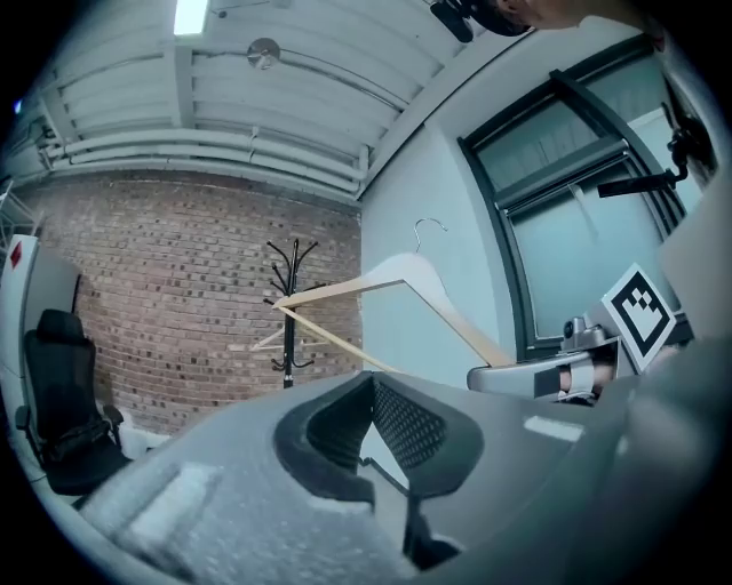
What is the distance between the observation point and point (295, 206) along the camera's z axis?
1416 mm

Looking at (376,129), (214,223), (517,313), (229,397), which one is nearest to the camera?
(517,313)

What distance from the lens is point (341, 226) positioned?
1.618 meters

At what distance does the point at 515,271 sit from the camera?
703mm

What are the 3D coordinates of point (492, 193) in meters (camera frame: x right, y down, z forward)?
(0.806, -0.620, 0.879)

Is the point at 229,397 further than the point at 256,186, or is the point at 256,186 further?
the point at 256,186

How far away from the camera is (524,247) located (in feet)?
2.378

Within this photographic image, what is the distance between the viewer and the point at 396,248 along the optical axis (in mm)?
1230

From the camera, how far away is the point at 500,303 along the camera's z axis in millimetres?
632

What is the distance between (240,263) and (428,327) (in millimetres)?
1350

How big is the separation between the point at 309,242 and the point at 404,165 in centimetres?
104.4

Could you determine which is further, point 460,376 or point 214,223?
point 214,223

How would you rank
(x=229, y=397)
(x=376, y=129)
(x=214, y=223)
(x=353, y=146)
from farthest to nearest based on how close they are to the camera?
(x=353, y=146) > (x=376, y=129) > (x=214, y=223) > (x=229, y=397)

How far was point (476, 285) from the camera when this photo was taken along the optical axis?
0.699 m

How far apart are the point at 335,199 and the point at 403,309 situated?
1.315 m

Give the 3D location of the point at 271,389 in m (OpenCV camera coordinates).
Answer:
(-0.672, 0.704, 1.037)

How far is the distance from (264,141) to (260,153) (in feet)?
0.559

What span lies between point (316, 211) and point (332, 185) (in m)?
0.287

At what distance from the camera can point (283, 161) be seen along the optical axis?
1.115 metres

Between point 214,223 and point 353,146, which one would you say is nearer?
point 214,223

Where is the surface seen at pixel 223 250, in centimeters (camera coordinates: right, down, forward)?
(-106.0, -29.2, 105.2)

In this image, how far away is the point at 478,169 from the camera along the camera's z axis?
2.971ft

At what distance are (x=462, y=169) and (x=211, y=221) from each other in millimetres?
1799
